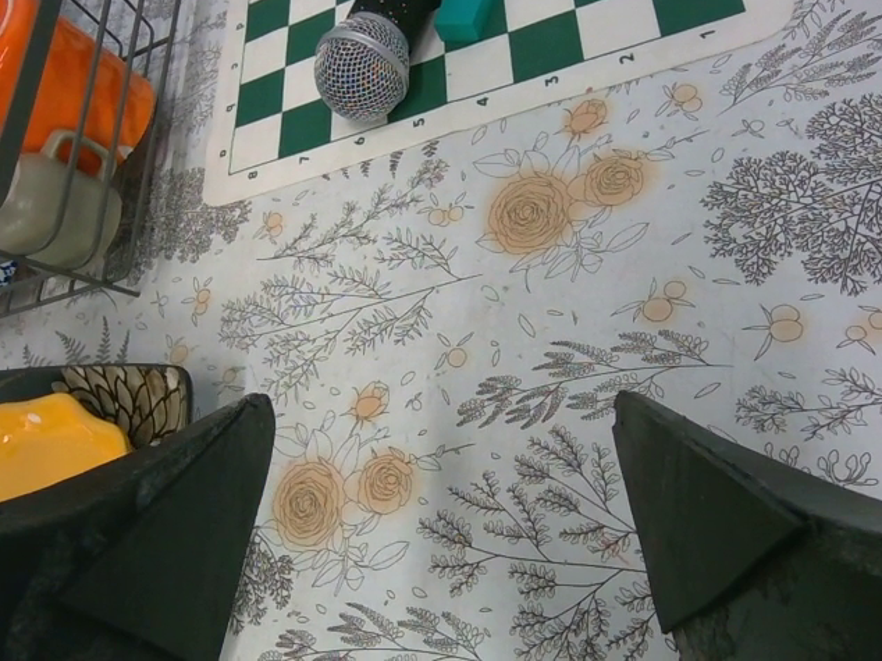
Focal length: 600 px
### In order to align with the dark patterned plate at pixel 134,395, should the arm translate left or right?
left

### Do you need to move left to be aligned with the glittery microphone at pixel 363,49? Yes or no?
yes

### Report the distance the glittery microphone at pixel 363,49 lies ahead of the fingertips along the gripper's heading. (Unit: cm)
22.1 cm

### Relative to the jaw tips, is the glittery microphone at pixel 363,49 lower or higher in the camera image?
higher

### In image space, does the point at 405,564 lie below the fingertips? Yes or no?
yes

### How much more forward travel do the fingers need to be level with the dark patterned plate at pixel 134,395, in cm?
8.8 cm

